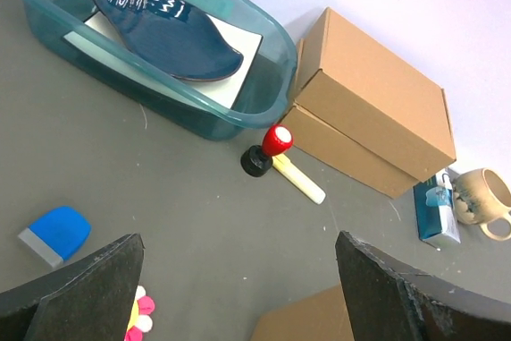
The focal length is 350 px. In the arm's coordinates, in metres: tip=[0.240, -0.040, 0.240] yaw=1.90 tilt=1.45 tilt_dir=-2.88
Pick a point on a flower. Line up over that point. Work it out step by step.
Flower: pixel (140, 321)
Spot straight below the gripper: (124, 334)
Gap right in the image ≈ 0.010 m
Gap up in the image ≈ 0.010 m
Image right, in the arm's axes = (cos(yaw), sin(yaw)) = (cos(1.90), sin(1.90)) = (-0.323, 0.946)
Image up, in the arm's axes = (-sin(yaw), cos(yaw)) = (-0.946, -0.323)
Move = gap right × image right + gap up × image up = 0.010 × (-0.323, 0.946) + 0.010 × (-0.946, -0.323) = (-0.013, 0.006) m
New position = tip + move = (0.240, -0.040) + (-0.013, 0.006) = (0.227, -0.034) m
Distance to move = √((-0.013)² + 0.006²) = 0.014 m
Lined up before the move (within 0.02 m)? 0.014 < 0.02, so yes
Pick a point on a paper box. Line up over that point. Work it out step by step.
Paper box: pixel (357, 86)
Spot straight below the gripper: (124, 334)
Gap right in the image ≈ 0.234 m
Gap up in the image ≈ 0.326 m
Image right, in the arm's axes = (cos(yaw), sin(yaw)) = (cos(1.90), sin(1.90)) = (-0.323, 0.946)
Image up, in the arm's axes = (-sin(yaw), cos(yaw)) = (-0.946, -0.323)
Move = gap right × image right + gap up × image up = 0.234 × (-0.323, 0.946) + 0.326 × (-0.946, -0.323) = (-0.384, 0.116) m
New position = tip + move = (0.240, -0.040) + (-0.384, 0.116) = (-0.144, 0.076) m
Distance to move = √((-0.384)² + 0.116²) = 0.401 m
Lined up before the move (within 0.02 m)? 0.401 ≥ 0.02, so no
